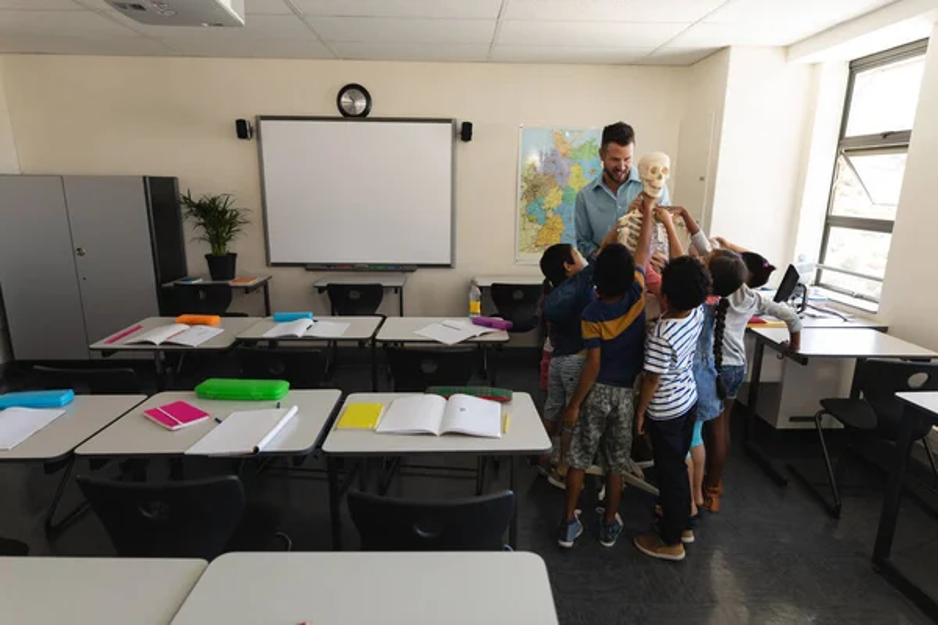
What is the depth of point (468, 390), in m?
2.17
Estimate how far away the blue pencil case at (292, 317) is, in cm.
334.4
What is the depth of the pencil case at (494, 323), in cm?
321.1
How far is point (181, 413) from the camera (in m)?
1.97
